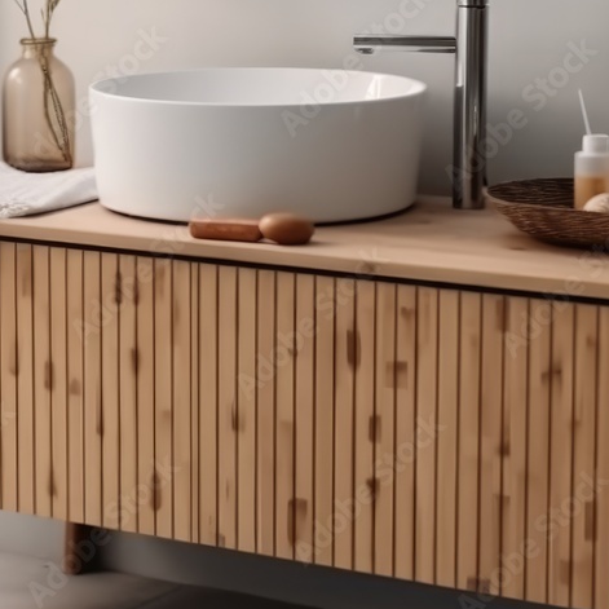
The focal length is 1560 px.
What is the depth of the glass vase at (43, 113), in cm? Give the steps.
Endpoints: (38, 38), (38, 172)
Real size ≈ 20.5 cm
Size in pixels = 172 - 38 = 134 px
Depth = focal length * real size / size in pixels = 1560 * 20.5 / 134 = 238.7 cm
